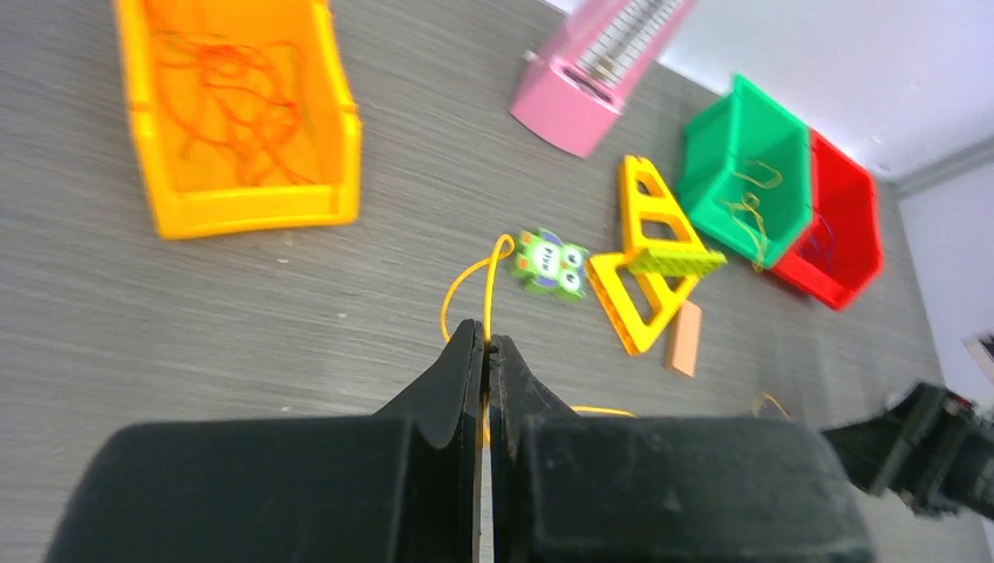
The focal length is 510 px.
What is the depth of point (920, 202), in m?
0.818
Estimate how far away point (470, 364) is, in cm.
11.3
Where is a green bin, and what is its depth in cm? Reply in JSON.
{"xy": [729, 129], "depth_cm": 52.3}
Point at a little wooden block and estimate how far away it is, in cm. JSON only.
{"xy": [685, 331], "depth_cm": 48.8}
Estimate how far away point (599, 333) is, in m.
0.458
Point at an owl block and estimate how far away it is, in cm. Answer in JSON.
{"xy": [550, 260], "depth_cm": 43.6}
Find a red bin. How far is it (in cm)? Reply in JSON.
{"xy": [830, 264], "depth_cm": 62.3}
